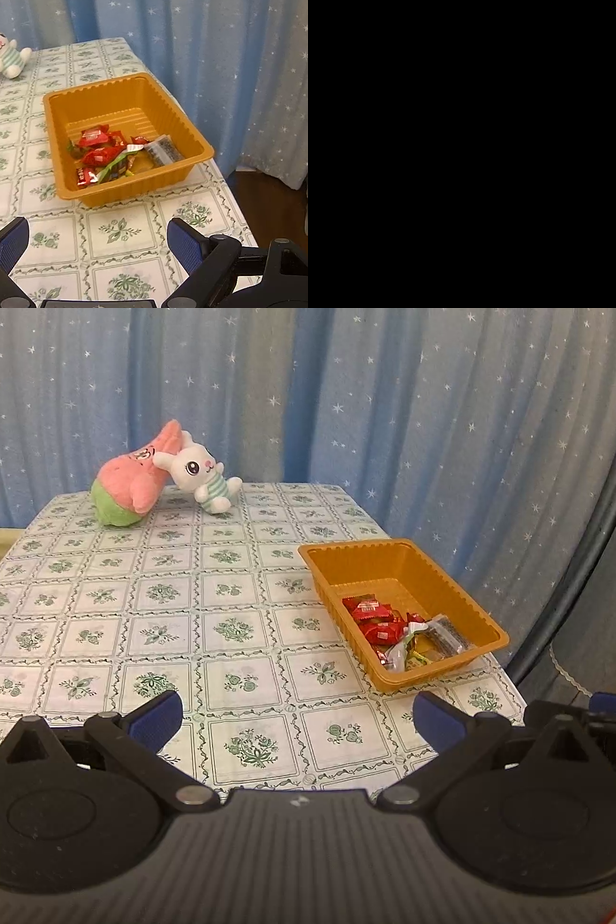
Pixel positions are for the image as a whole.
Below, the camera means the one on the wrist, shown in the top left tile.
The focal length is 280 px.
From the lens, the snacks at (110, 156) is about 0.440 meters away.
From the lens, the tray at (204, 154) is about 0.387 meters away.
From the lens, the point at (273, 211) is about 1.325 meters away.
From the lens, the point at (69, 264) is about 0.330 meters away.
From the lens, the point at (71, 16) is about 0.852 meters away.
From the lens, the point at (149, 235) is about 0.366 meters away.
